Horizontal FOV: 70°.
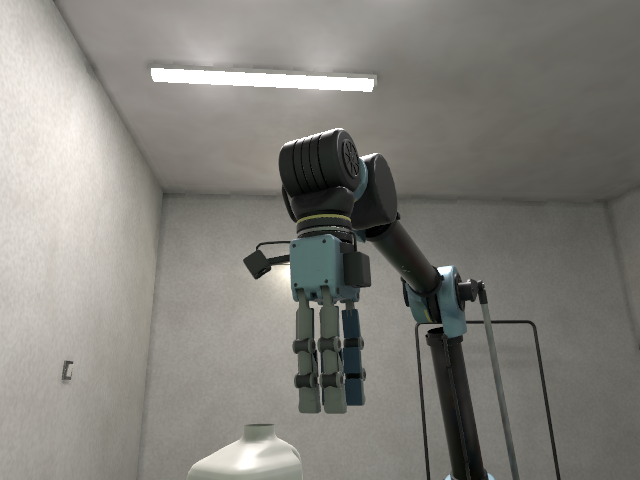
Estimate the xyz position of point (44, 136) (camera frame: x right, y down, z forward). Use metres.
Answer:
(-1.148, -0.431, 1.887)

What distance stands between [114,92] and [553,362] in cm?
383.2

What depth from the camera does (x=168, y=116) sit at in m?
2.79

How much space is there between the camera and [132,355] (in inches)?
122.38

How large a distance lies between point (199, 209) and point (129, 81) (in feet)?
5.06

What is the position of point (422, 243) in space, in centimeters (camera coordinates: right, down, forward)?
(90.5, 3.1, 399.7)

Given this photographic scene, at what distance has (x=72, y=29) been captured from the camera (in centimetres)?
210.1

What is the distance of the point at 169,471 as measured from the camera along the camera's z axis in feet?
10.71

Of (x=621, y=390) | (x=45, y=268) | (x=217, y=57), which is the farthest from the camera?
(x=621, y=390)

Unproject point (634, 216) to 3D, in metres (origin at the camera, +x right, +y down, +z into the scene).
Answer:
(2.759, -0.206, 3.972)

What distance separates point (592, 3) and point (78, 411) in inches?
121.37

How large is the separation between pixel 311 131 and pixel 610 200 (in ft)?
10.11

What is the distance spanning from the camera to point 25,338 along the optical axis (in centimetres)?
176.1

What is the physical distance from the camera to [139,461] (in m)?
3.27

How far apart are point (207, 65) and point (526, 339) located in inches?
128.55

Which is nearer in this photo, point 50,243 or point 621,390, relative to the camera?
point 50,243

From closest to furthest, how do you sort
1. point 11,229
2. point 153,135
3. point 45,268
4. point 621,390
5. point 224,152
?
point 11,229 → point 45,268 → point 153,135 → point 224,152 → point 621,390

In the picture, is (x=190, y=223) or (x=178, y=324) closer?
(x=178, y=324)

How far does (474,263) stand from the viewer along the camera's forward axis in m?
3.99

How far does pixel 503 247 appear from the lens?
4064 millimetres

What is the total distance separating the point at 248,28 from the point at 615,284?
382.6 centimetres

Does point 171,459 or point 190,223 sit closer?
point 171,459

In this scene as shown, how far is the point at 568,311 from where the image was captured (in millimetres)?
3942
